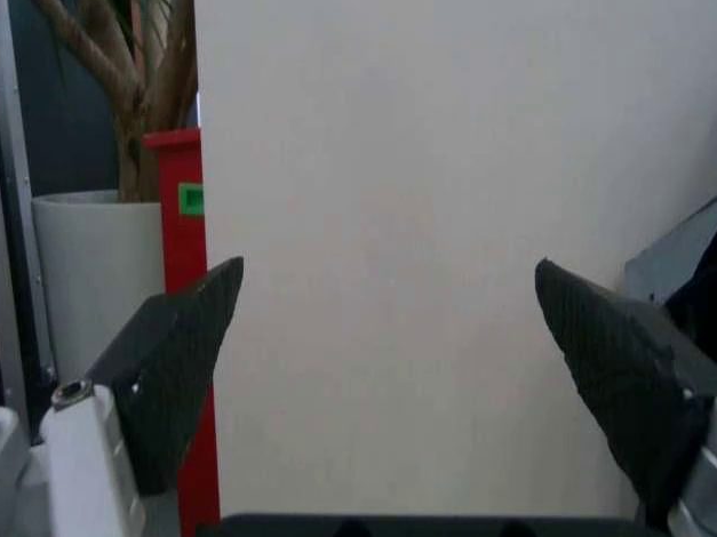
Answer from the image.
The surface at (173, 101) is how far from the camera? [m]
0.79 meters

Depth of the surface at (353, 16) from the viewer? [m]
0.39 meters

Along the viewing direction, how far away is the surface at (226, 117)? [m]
0.43 meters

